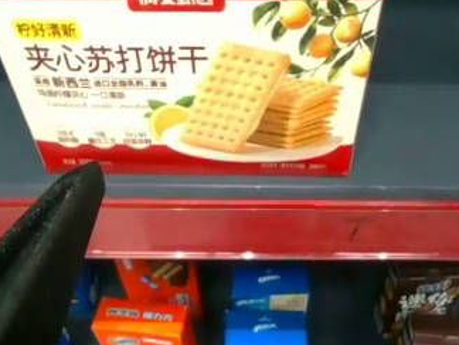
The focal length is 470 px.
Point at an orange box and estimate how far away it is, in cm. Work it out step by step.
Pixel: (159, 281)
Edges: (125, 288), (197, 288)
Size in pixels = 197 - 125 = 72 px
Actual size ≈ 10.2 cm
Depth = focal length · actual size / size in pixels = 470 · 10.2 / 72 = 66.6 cm
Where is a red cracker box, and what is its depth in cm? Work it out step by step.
Pixel: (184, 53)
Edges: (3, 61), (370, 61)
Size in pixels = 370 - 3 = 367 px
Actual size ≈ 22.5 cm
Depth = focal length · actual size / size in pixels = 470 · 22.5 / 367 = 28.8 cm
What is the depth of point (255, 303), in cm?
59.8
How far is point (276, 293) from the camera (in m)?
0.600
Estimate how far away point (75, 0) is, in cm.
25.6
